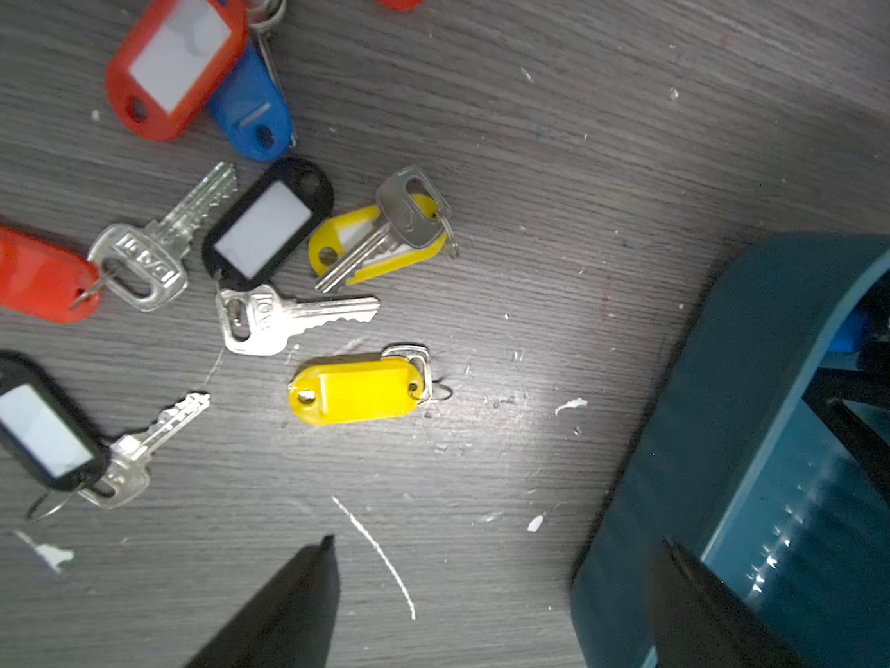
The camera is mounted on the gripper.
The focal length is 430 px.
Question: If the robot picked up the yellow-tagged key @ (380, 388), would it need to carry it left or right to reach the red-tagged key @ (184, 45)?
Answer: left

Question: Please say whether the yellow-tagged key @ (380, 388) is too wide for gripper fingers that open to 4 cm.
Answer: No

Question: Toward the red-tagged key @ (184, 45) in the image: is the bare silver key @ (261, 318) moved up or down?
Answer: up

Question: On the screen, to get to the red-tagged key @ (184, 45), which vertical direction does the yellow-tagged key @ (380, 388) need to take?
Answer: up

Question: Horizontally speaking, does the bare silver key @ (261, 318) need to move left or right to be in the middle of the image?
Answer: right

